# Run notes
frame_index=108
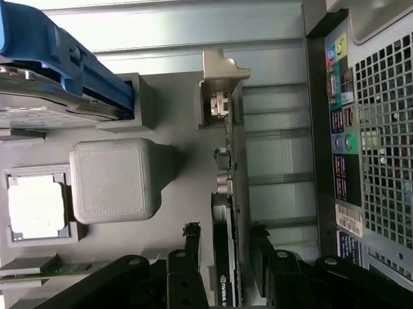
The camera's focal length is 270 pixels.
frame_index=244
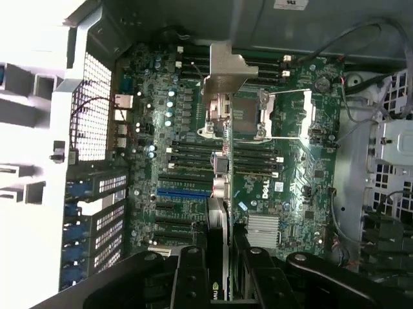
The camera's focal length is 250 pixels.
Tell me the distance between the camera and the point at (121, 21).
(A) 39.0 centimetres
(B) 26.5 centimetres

B

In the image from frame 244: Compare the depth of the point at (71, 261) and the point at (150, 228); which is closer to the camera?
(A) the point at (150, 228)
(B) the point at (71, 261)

B

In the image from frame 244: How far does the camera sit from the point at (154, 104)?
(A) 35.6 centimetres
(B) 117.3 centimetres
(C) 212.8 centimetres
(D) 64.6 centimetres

A

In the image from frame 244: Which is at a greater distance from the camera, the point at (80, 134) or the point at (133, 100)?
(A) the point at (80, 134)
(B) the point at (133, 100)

B

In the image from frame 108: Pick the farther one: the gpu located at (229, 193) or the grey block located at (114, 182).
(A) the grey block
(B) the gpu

B

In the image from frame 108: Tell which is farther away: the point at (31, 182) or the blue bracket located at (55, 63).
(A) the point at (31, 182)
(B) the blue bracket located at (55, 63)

A

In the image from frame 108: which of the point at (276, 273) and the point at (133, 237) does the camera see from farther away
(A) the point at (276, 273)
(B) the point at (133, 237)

B

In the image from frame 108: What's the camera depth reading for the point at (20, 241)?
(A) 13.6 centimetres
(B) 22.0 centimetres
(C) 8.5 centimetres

B

